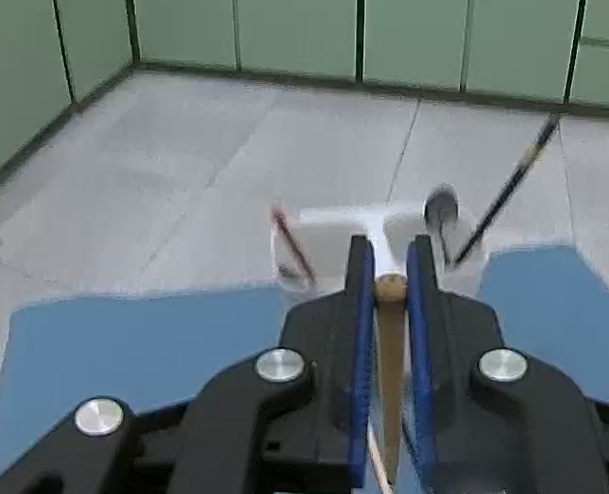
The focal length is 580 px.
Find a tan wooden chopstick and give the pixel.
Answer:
(391, 346)

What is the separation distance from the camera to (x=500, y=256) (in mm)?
565

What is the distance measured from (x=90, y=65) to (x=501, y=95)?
1468 mm

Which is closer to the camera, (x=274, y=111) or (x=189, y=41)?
(x=274, y=111)

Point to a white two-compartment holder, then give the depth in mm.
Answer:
(334, 228), 431 mm

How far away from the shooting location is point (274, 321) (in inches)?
20.30

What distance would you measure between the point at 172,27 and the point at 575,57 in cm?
148.2

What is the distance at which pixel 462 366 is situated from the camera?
3.29 inches

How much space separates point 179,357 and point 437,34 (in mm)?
1607

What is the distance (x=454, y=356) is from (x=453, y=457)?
0.063 feet

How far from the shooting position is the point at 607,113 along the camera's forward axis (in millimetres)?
1769

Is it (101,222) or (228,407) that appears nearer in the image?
(228,407)

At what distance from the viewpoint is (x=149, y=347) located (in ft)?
1.62

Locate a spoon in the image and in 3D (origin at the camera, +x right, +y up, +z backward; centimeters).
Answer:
(443, 206), at (10.3, 2.9, -42.5)

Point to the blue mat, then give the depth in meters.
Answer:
(84,374), 0.469 meters

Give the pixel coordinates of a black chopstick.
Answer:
[511,183]

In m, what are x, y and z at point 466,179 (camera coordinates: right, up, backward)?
(0.449, 0.182, -1.562)

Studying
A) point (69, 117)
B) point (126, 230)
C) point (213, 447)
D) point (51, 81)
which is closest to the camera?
point (213, 447)

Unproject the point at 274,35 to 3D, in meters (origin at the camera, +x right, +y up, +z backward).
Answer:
(-0.118, 0.743, -1.965)

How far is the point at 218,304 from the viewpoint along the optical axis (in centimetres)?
53.3

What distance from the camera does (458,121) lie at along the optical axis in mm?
1828

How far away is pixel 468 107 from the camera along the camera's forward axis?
1907 millimetres
